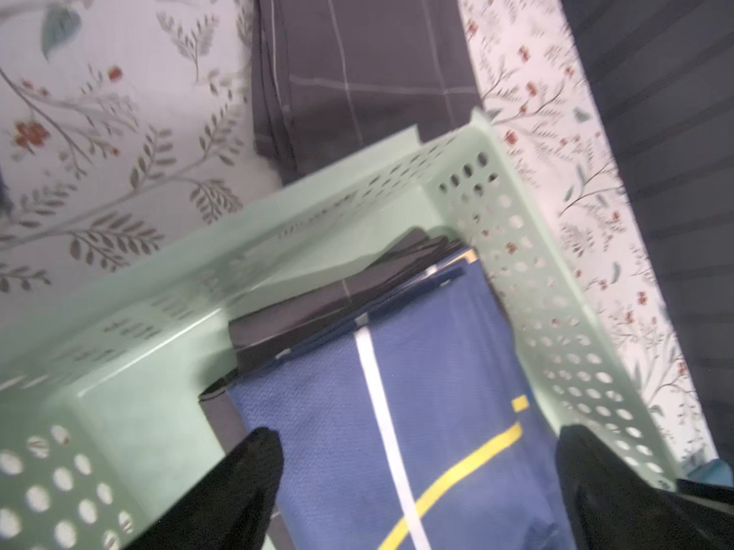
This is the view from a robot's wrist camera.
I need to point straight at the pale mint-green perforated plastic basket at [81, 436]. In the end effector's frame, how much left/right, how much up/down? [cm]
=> 15.6 centimeters left, 5.2 centimeters down.
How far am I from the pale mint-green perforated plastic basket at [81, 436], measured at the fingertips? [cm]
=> 17.0 centimeters.
